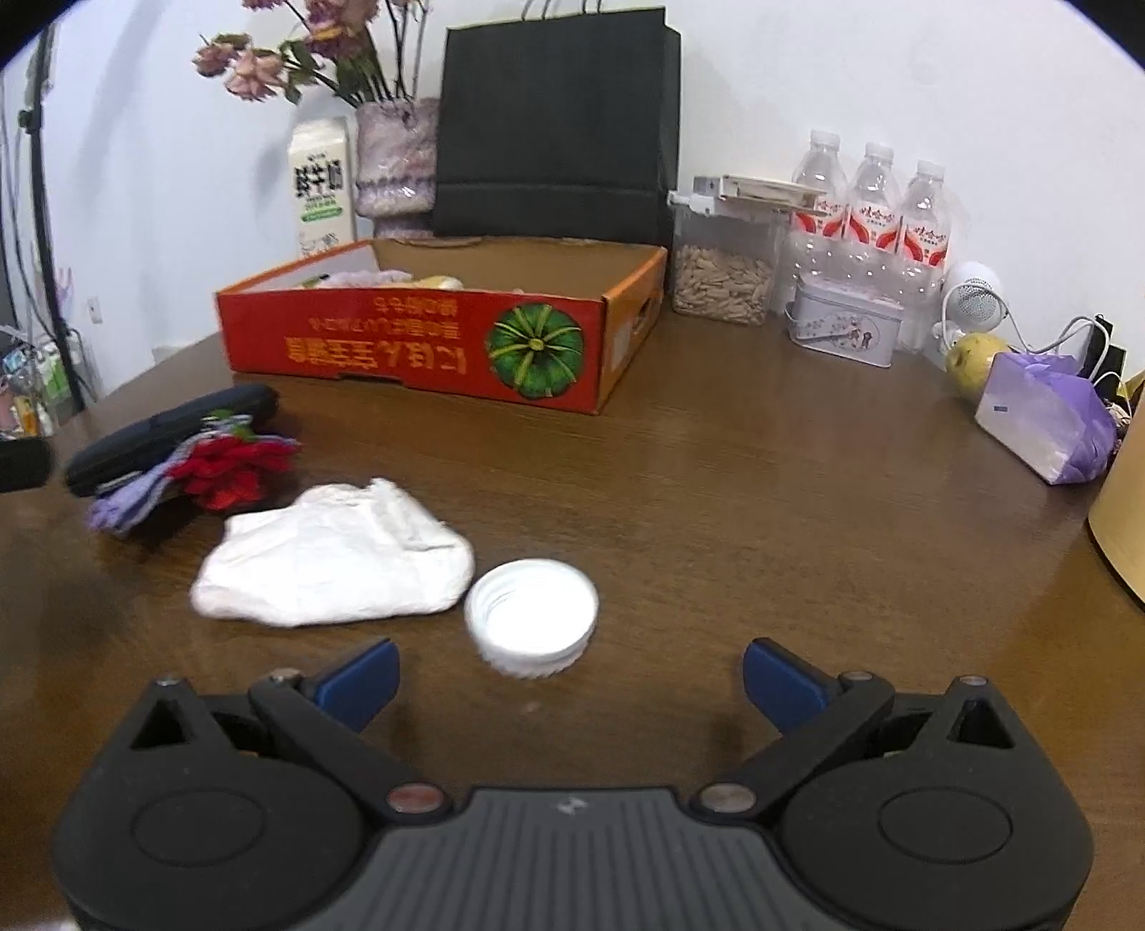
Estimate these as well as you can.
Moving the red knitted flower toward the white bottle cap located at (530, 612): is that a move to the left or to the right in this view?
right
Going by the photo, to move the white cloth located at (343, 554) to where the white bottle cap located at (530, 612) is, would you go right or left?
right
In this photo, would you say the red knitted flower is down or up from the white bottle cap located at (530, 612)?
up
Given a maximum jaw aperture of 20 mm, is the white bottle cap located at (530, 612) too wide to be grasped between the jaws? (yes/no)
Yes.
